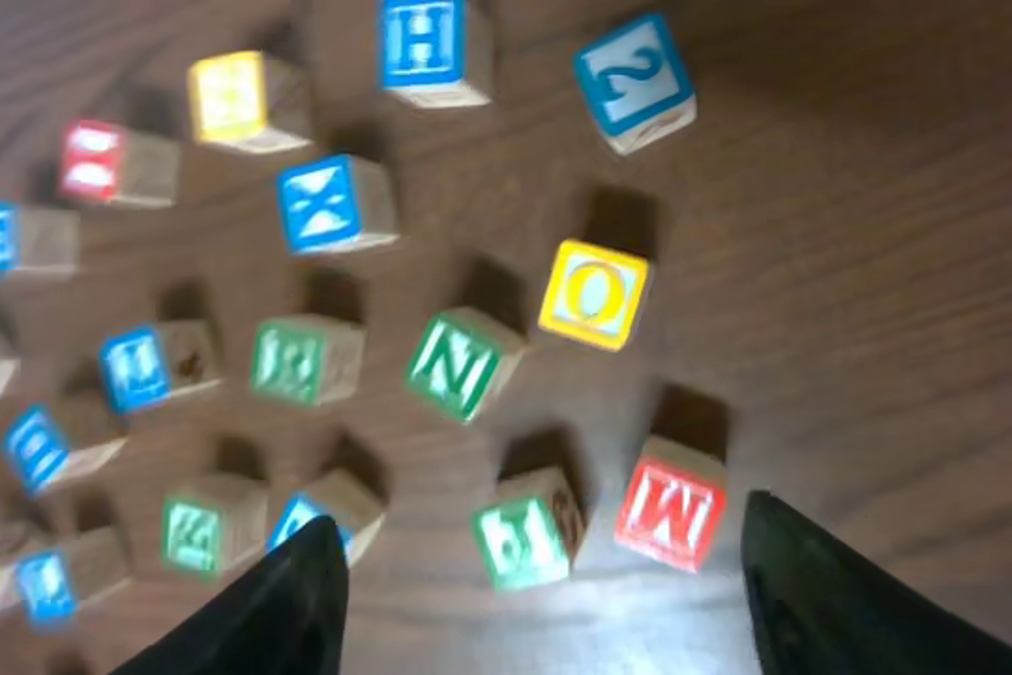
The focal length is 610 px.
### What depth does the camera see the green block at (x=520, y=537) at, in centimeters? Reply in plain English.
Seen from the camera, the green block at (x=520, y=537) lies at a depth of 21.5 centimeters.

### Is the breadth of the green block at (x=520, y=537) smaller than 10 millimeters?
nope

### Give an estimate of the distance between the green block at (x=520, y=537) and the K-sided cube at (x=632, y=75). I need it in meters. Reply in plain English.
The distance from the green block at (x=520, y=537) to the K-sided cube at (x=632, y=75) is 0.158 meters.

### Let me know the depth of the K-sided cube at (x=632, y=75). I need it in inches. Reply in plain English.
From the viewpoint of this photo, the K-sided cube at (x=632, y=75) is 7.4 inches away.

